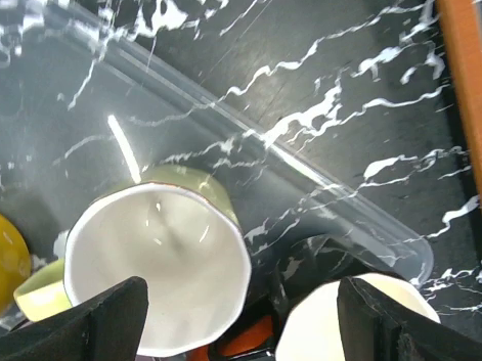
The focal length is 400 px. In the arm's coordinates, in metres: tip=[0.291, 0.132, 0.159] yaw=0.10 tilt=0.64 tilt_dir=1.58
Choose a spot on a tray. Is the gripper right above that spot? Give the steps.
Tray: at (39, 81)
Going straight down, the gripper lands at: (238, 258)
Error right in the picture ~ -0.124 m
Error up in the picture ~ 0.087 m
Picture right, in the arm's axes = (cos(yaw), sin(yaw)) = (cos(0.10), sin(0.10)) = (0.995, 0.100)
Picture up, in the arm's axes = (-sin(yaw), cos(yaw)) = (-0.100, 0.995)
Move = error right * picture right + error up * picture up = -0.124 * (0.995, 0.100) + 0.087 * (-0.100, 0.995) = (-0.132, 0.074) m
Goal = tip + move = (0.291, 0.132) + (-0.132, 0.074) = (0.159, 0.206) m
Length of the move = sqrt((-0.132)**2 + 0.074**2) = 0.151 m
Lined up (within 0.02 m)? 0.151 >= 0.02, so no
